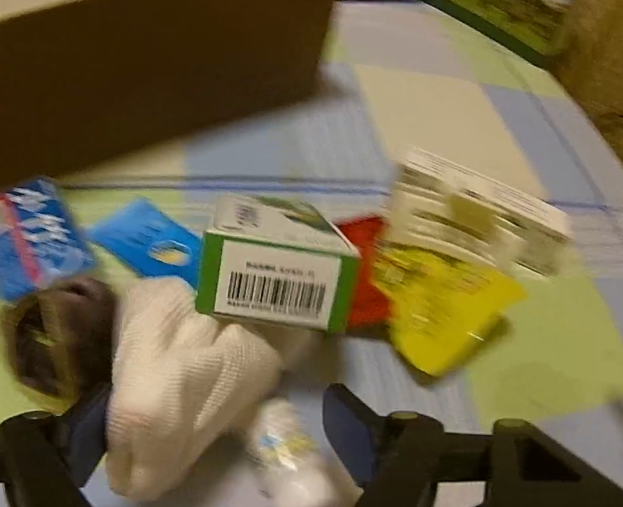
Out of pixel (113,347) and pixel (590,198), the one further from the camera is pixel (590,198).
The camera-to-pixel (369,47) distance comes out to 472 mm.
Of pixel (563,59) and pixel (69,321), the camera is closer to pixel (69,321).
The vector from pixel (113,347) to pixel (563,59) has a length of 804 mm.
